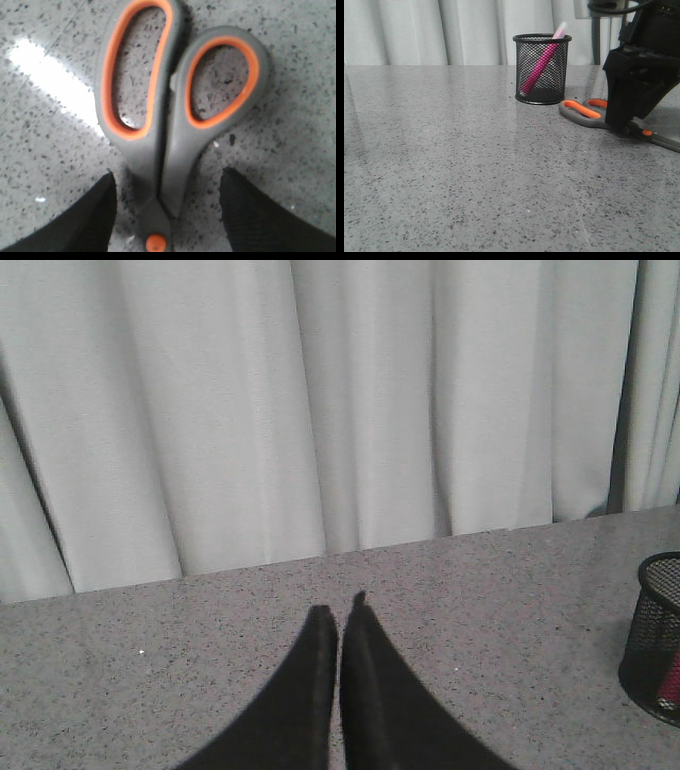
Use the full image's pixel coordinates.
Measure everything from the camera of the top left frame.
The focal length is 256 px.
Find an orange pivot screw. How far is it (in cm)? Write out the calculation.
Location: (156, 244)
Endpoints: (146, 242), (166, 242)
Span in pixels = 166 − 146 = 20 px
Physical span ≈ 1.0 cm
Depth = focal length × physical span ÷ span in pixels = 256 × 1.0 ÷ 20 = 12.8 cm
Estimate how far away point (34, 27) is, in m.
0.125
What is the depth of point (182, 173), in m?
0.123
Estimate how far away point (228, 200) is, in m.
0.105
